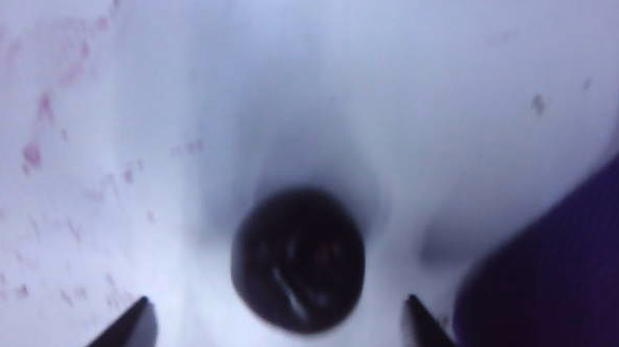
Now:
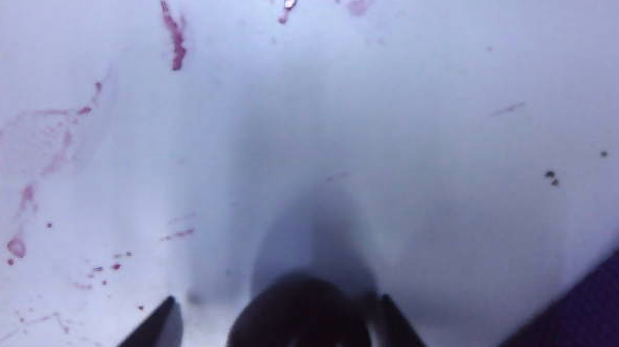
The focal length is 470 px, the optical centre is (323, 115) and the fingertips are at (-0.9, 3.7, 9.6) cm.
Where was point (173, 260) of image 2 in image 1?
[183, 175]
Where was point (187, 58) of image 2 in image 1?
out of view
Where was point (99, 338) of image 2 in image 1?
[108, 246]
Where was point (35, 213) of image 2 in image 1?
[51, 122]
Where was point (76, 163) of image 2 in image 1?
[91, 74]
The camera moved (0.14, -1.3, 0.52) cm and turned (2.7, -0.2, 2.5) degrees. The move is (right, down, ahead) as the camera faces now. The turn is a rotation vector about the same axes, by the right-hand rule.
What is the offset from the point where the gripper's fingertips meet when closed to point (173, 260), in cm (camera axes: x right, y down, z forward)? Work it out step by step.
Same point in image 1: (183, 175)
Lens distortion: small
Without the rotation = (183, 175) rotated by (-2.7, 0.2, -2.5) degrees = (187, 204)
Disparity in y = 204 − 260 = -56 px
Pixels from centre = 204 − 115 = 89 px
Depth = (focal length × move down − pixels from centre × move ahead) / disparity = (470 × (-1.3) − 89 × 0.52) / (-56) = (-611 − 46.28) / (-56) = -657.28 / (-56) = 11.7 cm
Right of the camera = (x − centre x) × depth / focal length = (173 − 323) × 11.7 / 470 = -3.7 cm
Down from the camera = (y − centre y) × depth / focal length = (260 − 115) × 11.7 / 470 = 3.6 cm
From the fingertips = (right, down, depth) − fingertips = (-3.7, 3.6, 11.7) − (-0.9, 3.7, 9.6) = (-2.8, -0.1, 2.1) cm
Between the fingers? no
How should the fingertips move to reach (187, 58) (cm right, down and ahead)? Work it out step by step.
Same point in image 1: out of view, so can't triangulate
Depth ≈ 10.4 cm
Right of the camera = (x − centre x) × depth / focal length = (187 − 323) × 10.4 / 470 = -3.0 cm
Down from the camera = (y − centre y) × depth / focal length = (58 − 115) × 10.4 / 470 = -1.3 cm
From the fingertips = (right, down, depth) − fingertips = (-3.0, -1.3, 10.4) − (-0.9, 3.7, 9.6) = (-2.1, -5.0, 0.8) cm
Between the fingers? no
